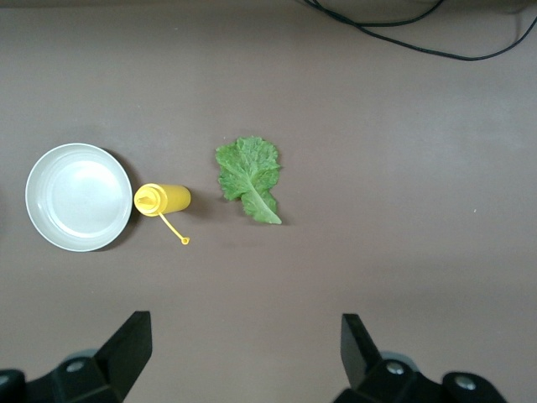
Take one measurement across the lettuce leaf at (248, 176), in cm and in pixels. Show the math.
Physical size ≈ 13.8 cm
Edge pixels: (247, 138), (249, 214)
Size in pixels = √((249 − 247)² + (214 − 138)²) = 76 px
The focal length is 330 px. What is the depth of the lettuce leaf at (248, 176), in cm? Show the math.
Depth = focal length × physical size / size in pixels = 330 × 13.8 / 76 = 59.9 cm
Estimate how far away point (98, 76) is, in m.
0.60
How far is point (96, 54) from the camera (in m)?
0.60
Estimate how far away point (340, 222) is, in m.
0.60
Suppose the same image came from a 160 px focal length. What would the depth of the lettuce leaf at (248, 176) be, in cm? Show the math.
Depth = focal length × physical size / size in pixels = 160 × 13.8 / 76 = 29.1 cm
